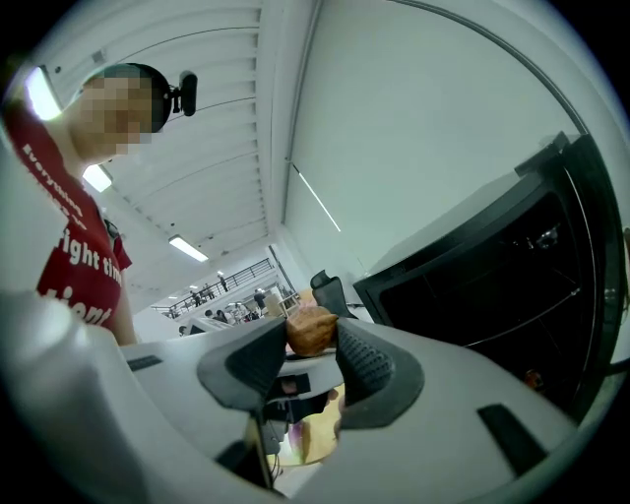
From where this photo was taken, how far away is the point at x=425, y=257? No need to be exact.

around 0.2m

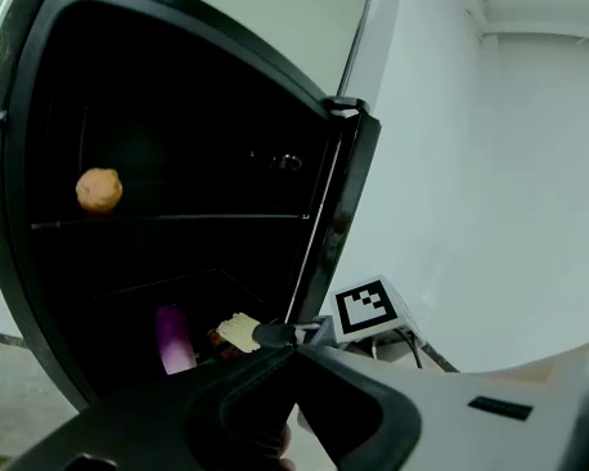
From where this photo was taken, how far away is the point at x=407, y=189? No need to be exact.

around 0.9m

